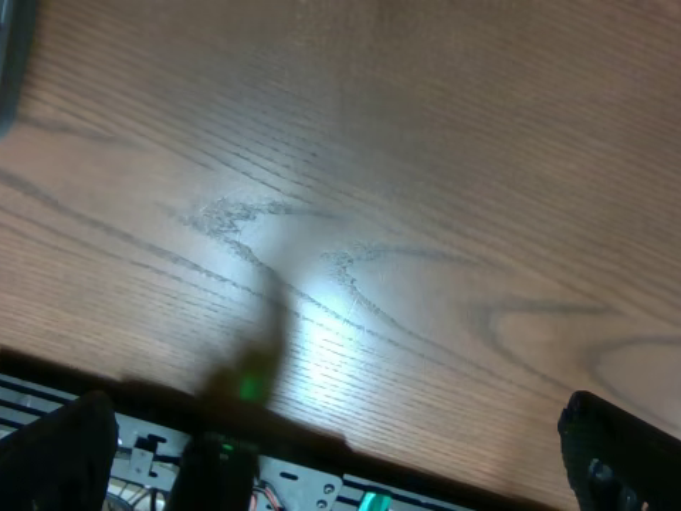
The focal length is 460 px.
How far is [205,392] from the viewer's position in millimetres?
384

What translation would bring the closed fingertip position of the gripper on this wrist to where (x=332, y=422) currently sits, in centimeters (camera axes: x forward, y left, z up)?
(29.9, 0.4, -10.9)

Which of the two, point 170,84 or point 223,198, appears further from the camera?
point 223,198

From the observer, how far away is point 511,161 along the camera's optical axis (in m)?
0.307

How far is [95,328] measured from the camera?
0.363m

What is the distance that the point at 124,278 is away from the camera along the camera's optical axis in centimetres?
34.5

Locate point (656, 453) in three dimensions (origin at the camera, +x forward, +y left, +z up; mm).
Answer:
(69, -47, -30)

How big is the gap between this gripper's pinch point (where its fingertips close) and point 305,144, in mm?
236

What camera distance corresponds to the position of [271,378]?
378mm

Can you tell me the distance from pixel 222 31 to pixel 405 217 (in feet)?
0.548

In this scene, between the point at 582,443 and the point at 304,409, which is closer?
the point at 582,443

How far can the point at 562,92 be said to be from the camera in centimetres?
29.0

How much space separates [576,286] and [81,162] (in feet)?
1.195

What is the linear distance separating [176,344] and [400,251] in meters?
0.193

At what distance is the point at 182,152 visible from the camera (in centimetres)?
30.8

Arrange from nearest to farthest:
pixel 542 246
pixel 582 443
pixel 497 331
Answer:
pixel 582 443, pixel 542 246, pixel 497 331

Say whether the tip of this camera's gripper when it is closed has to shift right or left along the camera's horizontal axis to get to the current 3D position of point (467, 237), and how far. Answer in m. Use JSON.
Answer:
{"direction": "right", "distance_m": 0.092}

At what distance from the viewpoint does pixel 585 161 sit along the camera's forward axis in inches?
12.07

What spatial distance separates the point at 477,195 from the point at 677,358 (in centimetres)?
21.8

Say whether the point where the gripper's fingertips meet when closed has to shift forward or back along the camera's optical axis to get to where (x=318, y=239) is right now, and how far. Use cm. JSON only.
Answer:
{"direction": "forward", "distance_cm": 23.5}

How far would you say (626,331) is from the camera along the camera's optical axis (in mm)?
356

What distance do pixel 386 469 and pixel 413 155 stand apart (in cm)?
28.1

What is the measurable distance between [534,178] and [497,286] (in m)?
0.082

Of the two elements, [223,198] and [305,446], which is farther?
[305,446]

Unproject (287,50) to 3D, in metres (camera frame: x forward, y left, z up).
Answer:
(0.283, 0.033, 0.126)

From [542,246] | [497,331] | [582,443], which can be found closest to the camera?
[582,443]

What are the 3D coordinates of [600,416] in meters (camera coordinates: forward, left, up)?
(0.081, -0.046, -0.028)
